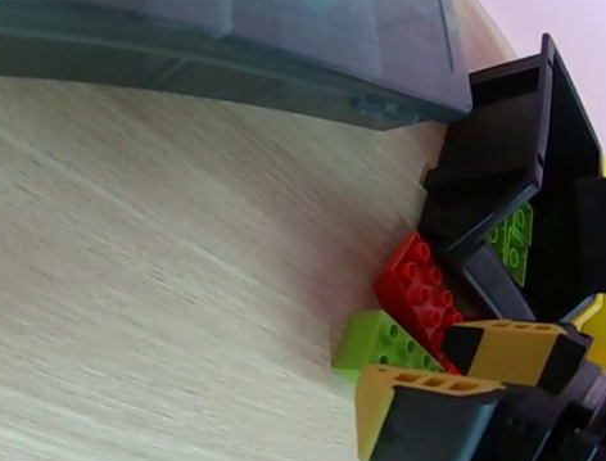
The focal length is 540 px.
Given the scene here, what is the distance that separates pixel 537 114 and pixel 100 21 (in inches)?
9.53

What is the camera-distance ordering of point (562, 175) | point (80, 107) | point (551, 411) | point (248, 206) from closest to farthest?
point (551, 411) < point (80, 107) < point (248, 206) < point (562, 175)

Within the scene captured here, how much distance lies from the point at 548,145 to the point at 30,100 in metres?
0.368

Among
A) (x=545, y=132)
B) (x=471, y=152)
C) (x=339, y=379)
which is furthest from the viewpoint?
(x=471, y=152)

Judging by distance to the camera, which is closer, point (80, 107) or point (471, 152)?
point (80, 107)

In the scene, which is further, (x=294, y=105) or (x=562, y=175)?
(x=562, y=175)

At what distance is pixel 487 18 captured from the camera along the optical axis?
1.454 feet

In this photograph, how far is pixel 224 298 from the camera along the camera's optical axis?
0.212 metres

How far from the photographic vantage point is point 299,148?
0.829ft

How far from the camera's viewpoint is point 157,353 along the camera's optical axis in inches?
7.42

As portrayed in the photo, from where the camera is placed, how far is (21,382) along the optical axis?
0.151 metres

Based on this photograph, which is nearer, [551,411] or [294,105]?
[551,411]

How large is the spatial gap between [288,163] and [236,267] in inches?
2.24

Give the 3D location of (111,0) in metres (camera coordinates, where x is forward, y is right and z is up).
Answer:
(0.129, -0.051, 0.063)

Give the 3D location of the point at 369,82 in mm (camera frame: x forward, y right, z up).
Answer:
(203, 25, 57)

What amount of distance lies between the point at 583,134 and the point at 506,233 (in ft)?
0.384

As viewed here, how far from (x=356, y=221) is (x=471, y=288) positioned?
3.05 inches

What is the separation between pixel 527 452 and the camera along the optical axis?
0.491ft

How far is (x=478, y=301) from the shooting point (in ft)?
0.976

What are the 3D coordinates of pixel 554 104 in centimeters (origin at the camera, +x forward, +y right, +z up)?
(36.1, 18.5, 9.6)

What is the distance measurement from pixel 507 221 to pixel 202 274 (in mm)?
228

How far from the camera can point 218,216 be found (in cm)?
21.6

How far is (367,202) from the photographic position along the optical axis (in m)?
0.283
